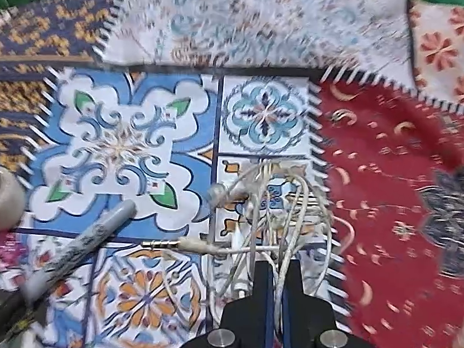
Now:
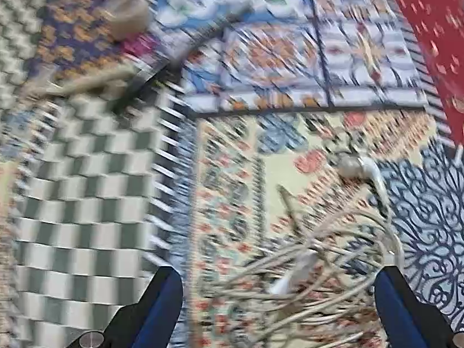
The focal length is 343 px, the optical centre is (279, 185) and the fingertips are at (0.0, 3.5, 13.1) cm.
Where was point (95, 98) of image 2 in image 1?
out of view
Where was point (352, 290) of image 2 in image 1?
out of view
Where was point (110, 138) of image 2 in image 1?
out of view
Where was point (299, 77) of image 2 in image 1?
[174, 346]
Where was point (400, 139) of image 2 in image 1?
out of view
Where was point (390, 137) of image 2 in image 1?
out of view
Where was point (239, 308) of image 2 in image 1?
out of view
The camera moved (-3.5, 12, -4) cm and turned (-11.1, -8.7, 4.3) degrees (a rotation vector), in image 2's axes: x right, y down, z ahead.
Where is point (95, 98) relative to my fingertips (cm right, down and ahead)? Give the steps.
Same point in image 1: out of view, so can't triangulate
Depth ≈ 20.8 cm
Right of the camera ≈ -12.8 cm
Down from the camera ≈ -6.0 cm
Offset = (right, down, depth) − fingertips = (-12.8, -6.0, 20.8) − (0.0, 3.5, 13.1) = (-12.8, -9.5, 7.7) cm
Between the fingers? no
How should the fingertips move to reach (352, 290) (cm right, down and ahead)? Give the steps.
Same point in image 1: out of view, so can't triangulate
Depth ≈ 15.4 cm
Right of the camera ≈ 3.5 cm
Down from the camera ≈ 5.0 cm
Offset = (right, down, depth) − fingertips = (3.5, 5.0, 15.4) − (0.0, 3.5, 13.1) = (3.5, 1.5, 2.3) cm
Between the fingers? no
